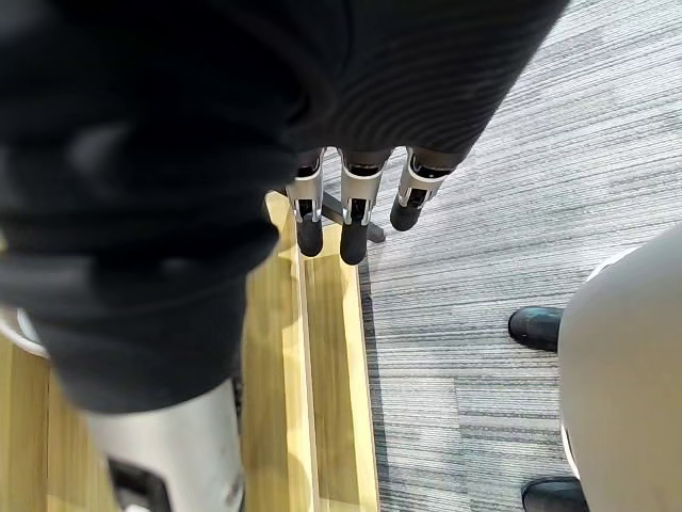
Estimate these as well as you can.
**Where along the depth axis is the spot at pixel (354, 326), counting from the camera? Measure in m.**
That's 0.551 m.

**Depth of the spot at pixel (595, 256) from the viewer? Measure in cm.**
47.5 cm.

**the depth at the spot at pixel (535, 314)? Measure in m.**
Estimated at 0.491 m.

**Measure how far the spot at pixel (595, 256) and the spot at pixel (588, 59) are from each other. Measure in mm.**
322 mm or so.

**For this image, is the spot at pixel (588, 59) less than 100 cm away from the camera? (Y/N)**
Y

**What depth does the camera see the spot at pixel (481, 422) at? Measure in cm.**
The camera is 52.4 cm from the spot at pixel (481, 422).

